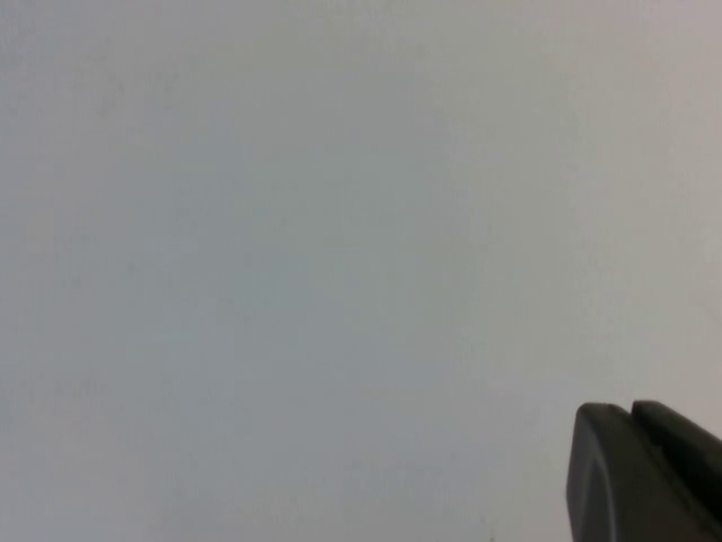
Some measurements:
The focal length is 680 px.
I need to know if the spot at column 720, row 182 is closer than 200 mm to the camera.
no
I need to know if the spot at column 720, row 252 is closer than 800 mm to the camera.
yes
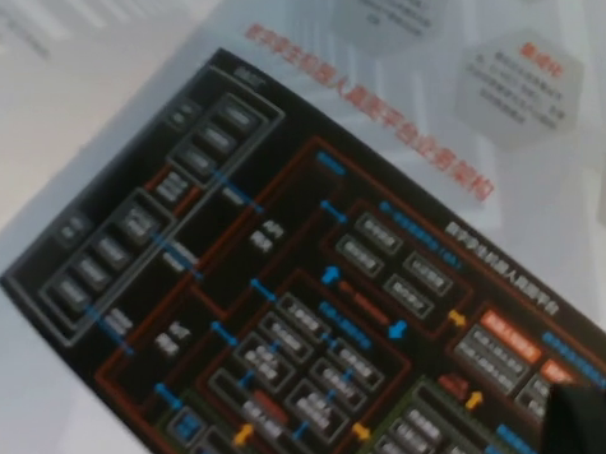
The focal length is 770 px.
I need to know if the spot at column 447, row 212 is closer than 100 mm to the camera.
no
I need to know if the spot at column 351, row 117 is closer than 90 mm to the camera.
no
